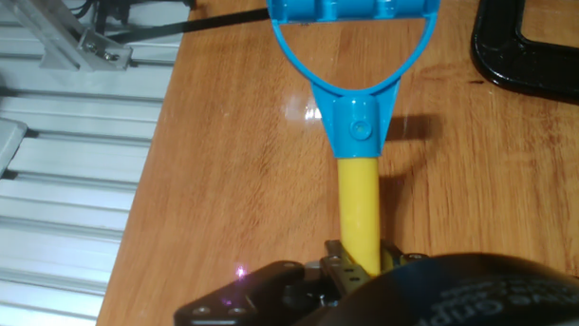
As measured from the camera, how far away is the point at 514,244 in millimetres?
324

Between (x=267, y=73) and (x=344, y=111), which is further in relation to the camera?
(x=267, y=73)

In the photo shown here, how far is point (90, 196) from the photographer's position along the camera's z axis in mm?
388

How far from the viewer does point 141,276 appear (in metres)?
0.350

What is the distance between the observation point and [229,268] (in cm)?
34.4

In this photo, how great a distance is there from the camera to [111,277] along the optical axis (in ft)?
1.159

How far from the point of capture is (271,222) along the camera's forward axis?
1.164 feet

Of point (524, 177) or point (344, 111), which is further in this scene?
point (524, 177)

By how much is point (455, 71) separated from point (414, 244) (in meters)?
0.166

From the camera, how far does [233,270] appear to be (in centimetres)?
34.3

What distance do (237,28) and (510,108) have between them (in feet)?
0.887

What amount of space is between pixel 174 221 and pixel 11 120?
0.211 meters

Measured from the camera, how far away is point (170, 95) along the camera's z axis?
1.380ft

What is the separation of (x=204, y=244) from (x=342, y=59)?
214mm

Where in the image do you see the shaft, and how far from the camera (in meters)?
(358, 202), 0.168 meters

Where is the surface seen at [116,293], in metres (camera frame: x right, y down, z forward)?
(-0.139, 0.104, 0.347)

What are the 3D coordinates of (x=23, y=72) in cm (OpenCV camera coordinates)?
(-28.4, -9.6, 46.0)
